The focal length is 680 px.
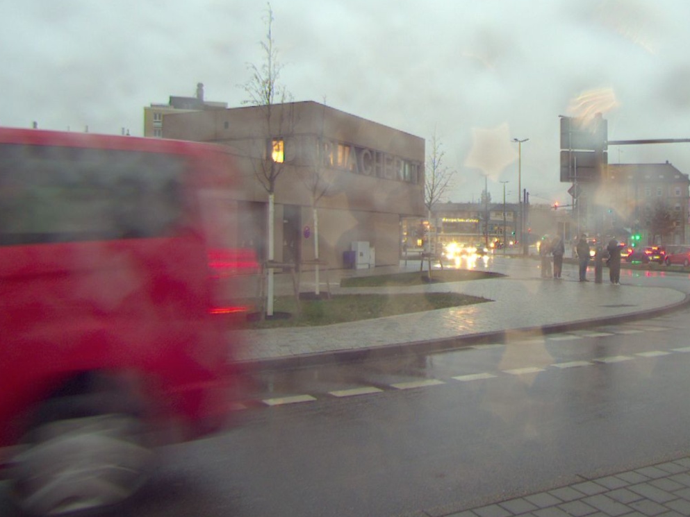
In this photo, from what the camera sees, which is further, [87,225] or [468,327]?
[468,327]

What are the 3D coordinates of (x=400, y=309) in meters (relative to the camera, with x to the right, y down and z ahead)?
(1.11, 0.97, 13.45)

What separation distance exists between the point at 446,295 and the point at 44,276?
47.5ft

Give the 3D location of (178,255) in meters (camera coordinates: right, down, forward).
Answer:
(-0.90, -0.02, 3.85)

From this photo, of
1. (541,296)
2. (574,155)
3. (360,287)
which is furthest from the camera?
(574,155)

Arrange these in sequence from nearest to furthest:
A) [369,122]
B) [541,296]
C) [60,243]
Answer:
1. [60,243]
2. [541,296]
3. [369,122]

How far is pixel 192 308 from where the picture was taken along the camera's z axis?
3882mm

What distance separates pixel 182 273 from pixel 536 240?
2539cm

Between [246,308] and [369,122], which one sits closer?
[246,308]

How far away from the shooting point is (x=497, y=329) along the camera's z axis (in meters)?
10.3

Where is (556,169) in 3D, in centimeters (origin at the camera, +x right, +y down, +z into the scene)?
(804, -321, 2512)

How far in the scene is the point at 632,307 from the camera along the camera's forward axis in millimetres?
13233

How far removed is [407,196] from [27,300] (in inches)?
1485

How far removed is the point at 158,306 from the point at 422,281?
61.4 feet

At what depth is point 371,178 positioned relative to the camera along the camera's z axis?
121 feet

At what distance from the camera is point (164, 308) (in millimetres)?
3784

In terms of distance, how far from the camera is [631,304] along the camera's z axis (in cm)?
1340

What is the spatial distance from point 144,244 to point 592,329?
27.8ft

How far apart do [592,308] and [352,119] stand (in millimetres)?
23574

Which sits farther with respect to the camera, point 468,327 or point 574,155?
point 574,155

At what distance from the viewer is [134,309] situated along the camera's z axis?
12.2ft

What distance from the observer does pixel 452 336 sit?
32.6ft

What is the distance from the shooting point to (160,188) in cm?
379
